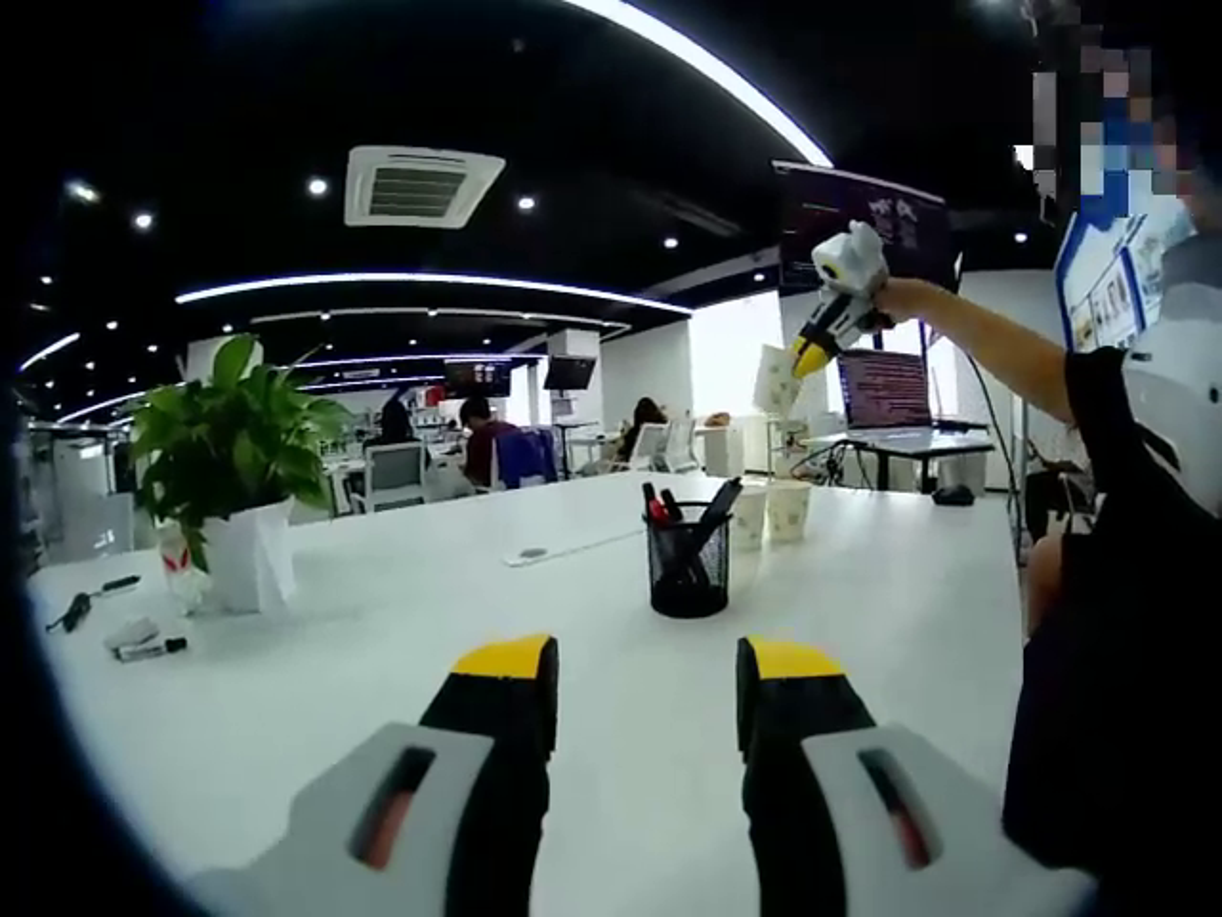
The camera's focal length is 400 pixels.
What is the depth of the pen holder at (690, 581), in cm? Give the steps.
Actual size ≈ 7.5 cm
Edge pixels: (650, 560), (728, 560)
Apparent size = 728 - 650 = 78 px
Distance = focal length × actual size / apparent size = 400 × 7.5 / 78 = 38.5 cm
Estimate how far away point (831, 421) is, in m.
4.272
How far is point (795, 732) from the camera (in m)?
0.062
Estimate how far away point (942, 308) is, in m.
0.361
